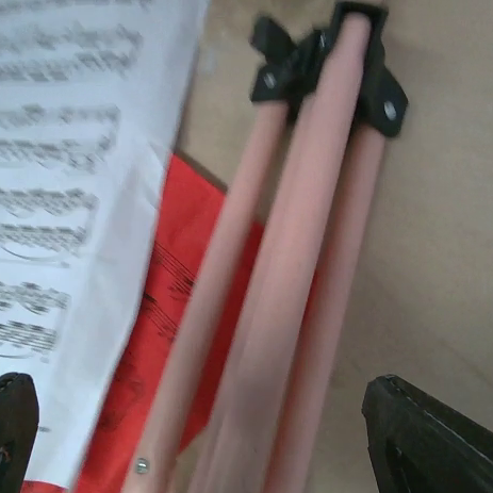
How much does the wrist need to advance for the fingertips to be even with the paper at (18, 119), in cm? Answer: Looks like 16cm.
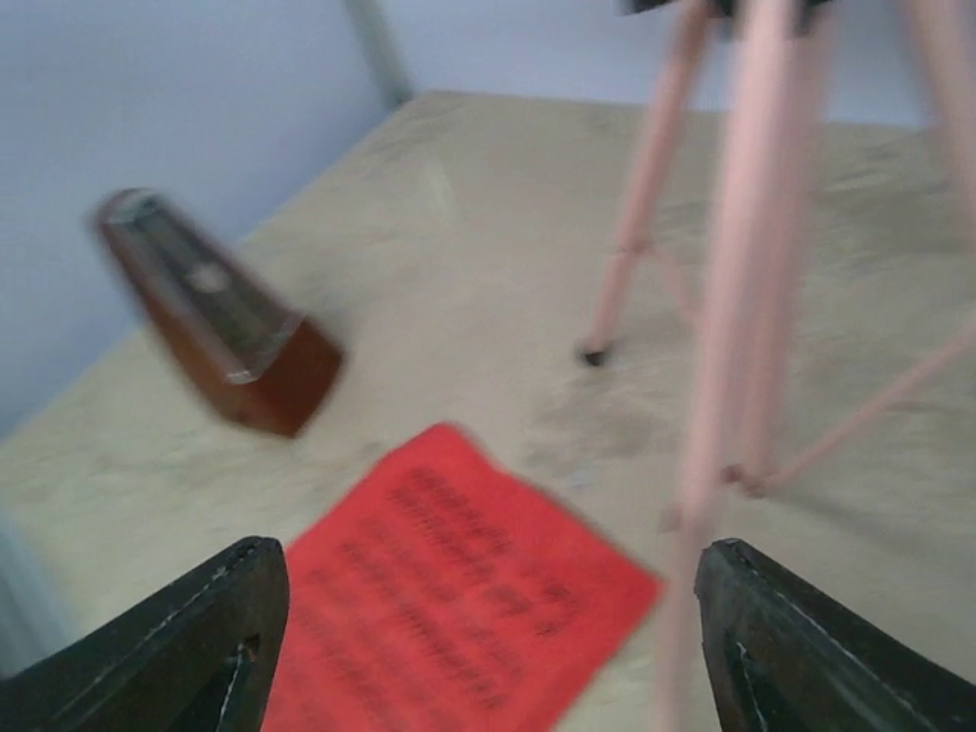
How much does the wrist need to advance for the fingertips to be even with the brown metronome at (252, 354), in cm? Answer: Looks like 33cm.
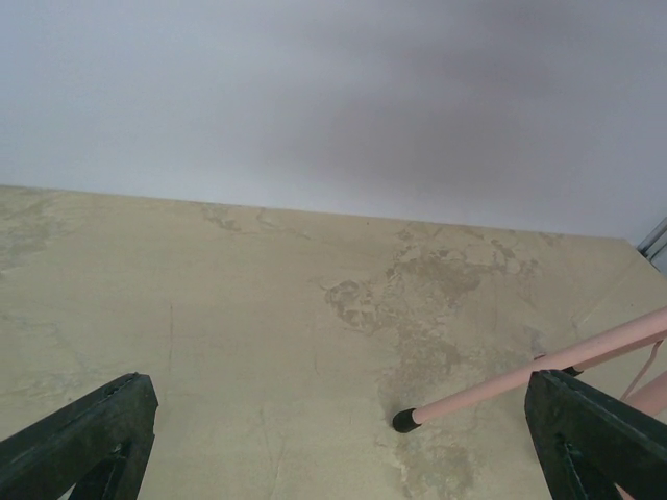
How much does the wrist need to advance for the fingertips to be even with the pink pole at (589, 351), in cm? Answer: Looks like 15cm.
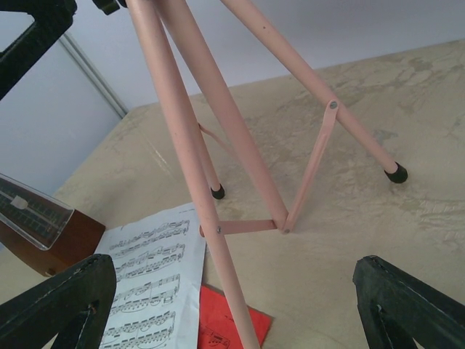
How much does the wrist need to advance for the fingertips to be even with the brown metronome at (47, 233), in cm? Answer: Looks like 27cm.
